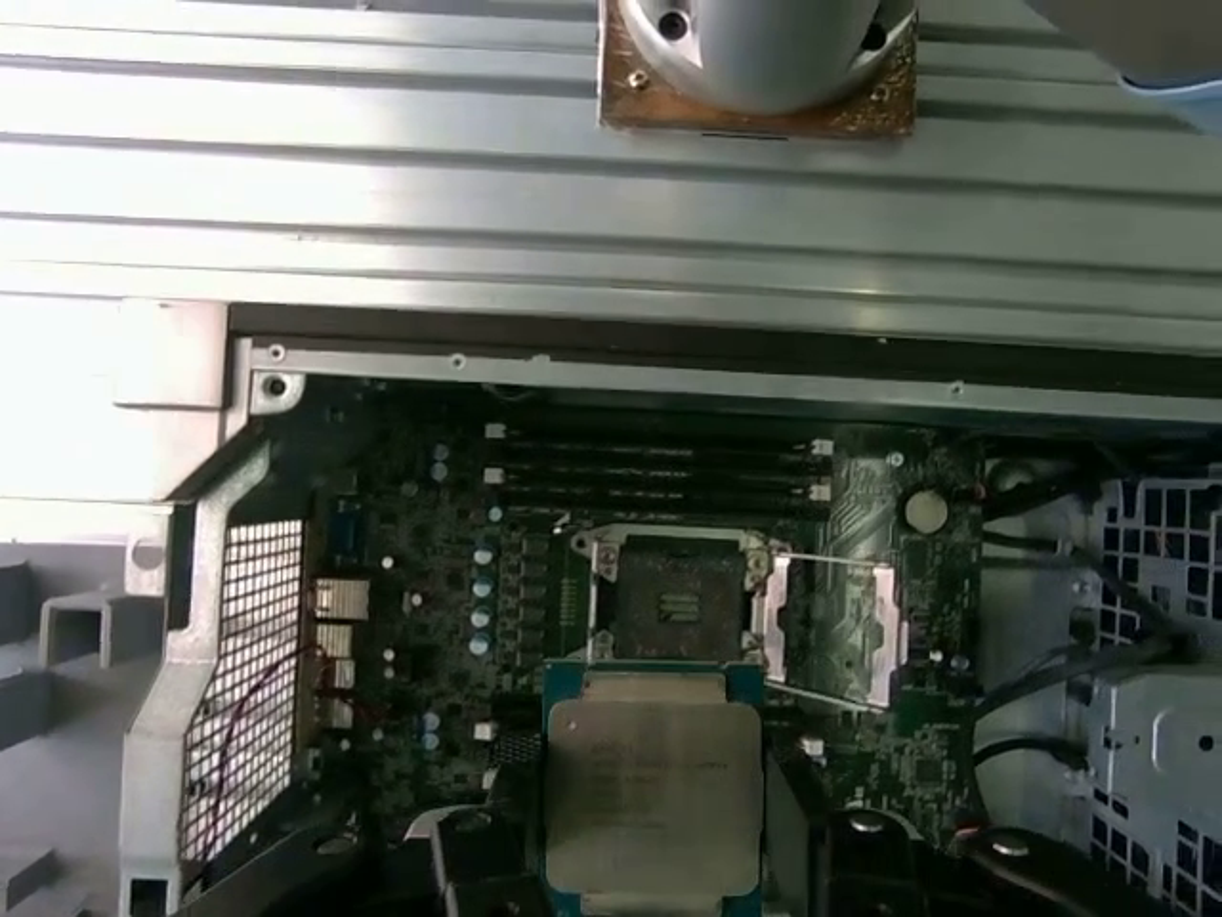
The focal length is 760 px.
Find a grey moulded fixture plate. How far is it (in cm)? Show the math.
Position in the image: (778, 56)
Edges: (644, 57), (888, 57)
Size in pixels = 888 - 644 = 244 px
True size ≈ 11.5 cm
Distance = focal length · true size / size in pixels = 760 · 11.5 / 244 = 35.8 cm
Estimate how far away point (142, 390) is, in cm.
20.5
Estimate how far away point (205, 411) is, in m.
0.207
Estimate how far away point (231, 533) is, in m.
0.246
